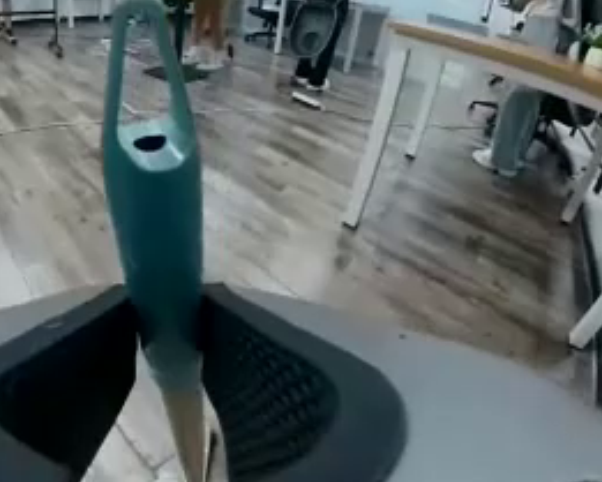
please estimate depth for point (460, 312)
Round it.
From the lens, point (460, 312) is about 1.2 metres away.
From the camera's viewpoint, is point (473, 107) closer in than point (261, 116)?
No
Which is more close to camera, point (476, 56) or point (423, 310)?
Between point (476, 56) and point (423, 310), the lens is nearest to point (476, 56).
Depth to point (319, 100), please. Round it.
From where the picture was taken, point (319, 100) is about 2.5 metres away.
